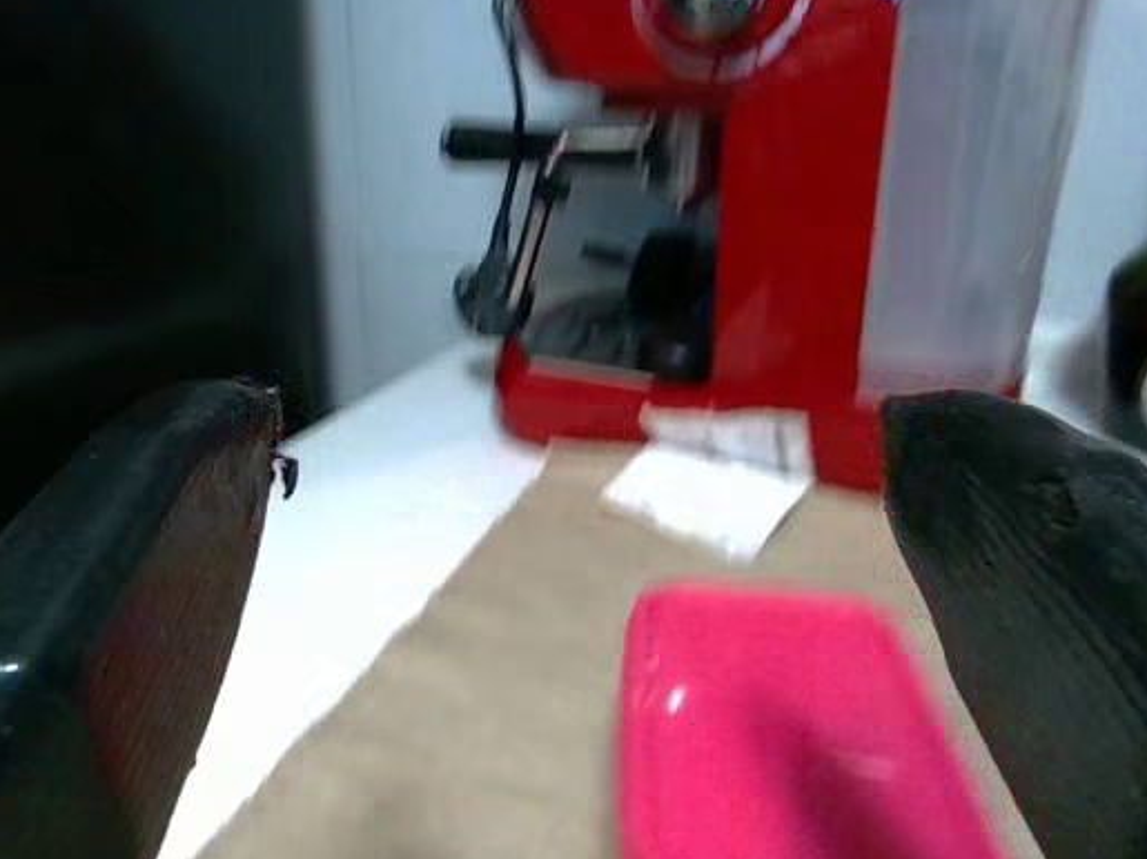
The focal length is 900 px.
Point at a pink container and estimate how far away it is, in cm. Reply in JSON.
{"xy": [773, 746], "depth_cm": 17.0}
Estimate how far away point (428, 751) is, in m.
0.258
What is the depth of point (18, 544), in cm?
6.3
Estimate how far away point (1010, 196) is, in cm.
37.1
